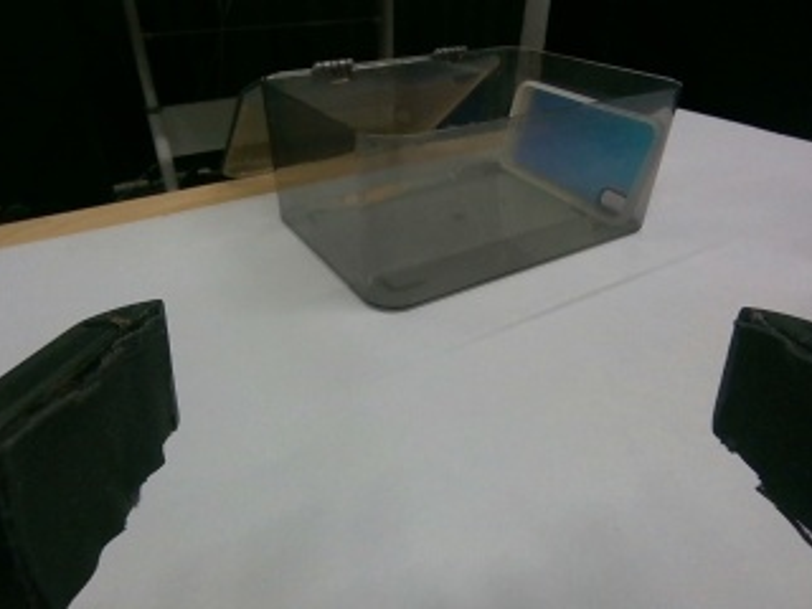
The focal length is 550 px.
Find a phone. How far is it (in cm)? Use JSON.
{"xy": [582, 143], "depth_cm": 31.7}
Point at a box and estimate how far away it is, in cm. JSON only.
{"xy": [465, 158], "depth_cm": 27.7}
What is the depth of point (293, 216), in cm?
37.9
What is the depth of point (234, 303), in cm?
31.8
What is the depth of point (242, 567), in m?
0.184
